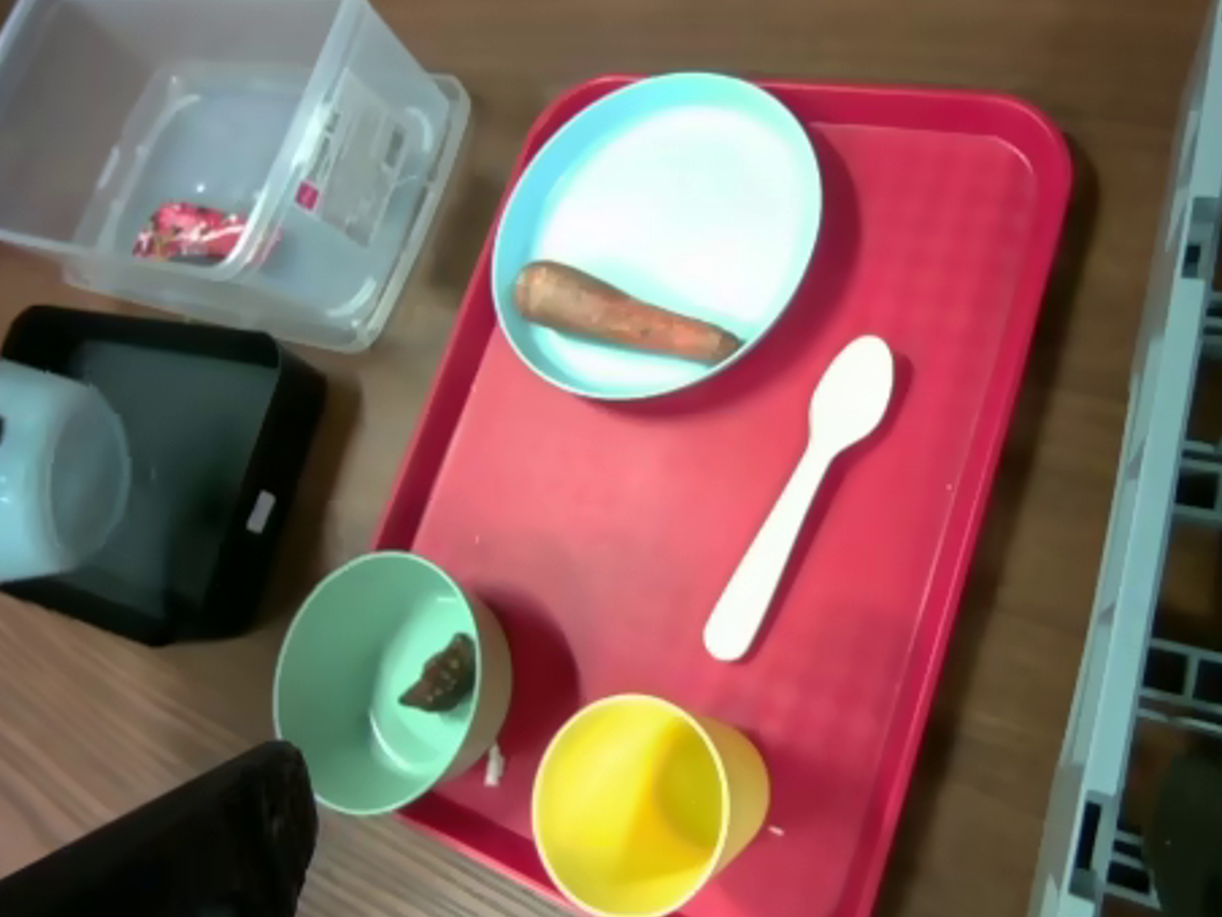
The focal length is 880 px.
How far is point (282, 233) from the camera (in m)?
0.450
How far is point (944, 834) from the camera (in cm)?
34.9
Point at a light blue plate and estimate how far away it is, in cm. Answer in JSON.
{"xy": [669, 193], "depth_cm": 47.2}
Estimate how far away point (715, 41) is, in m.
0.498
